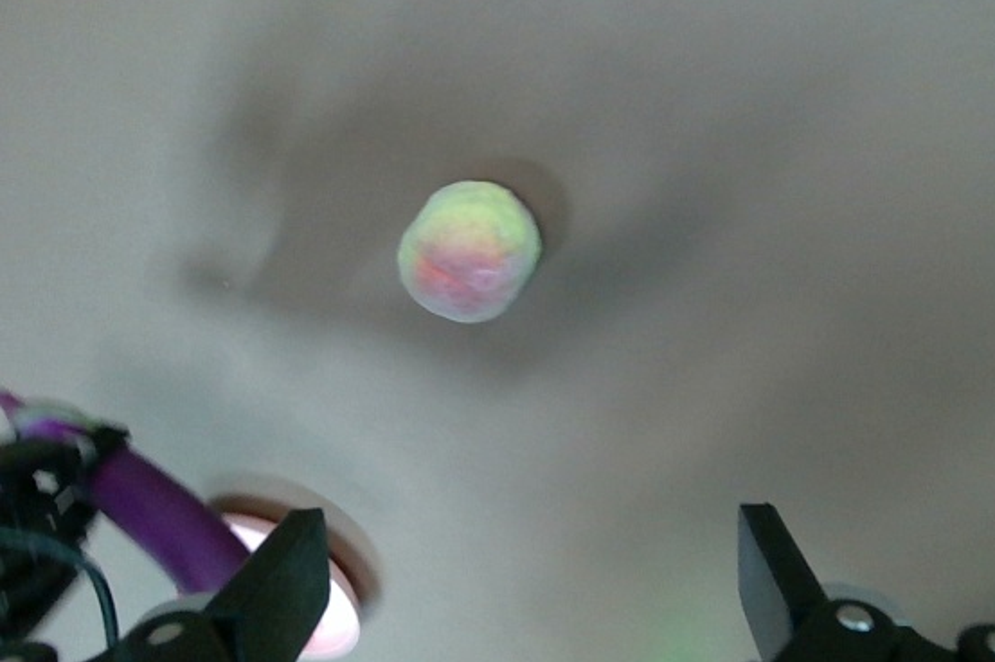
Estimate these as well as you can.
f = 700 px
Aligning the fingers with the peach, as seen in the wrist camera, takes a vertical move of 4.5 cm up.
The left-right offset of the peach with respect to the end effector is 4.4 cm left.
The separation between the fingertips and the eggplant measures 33.9 cm.
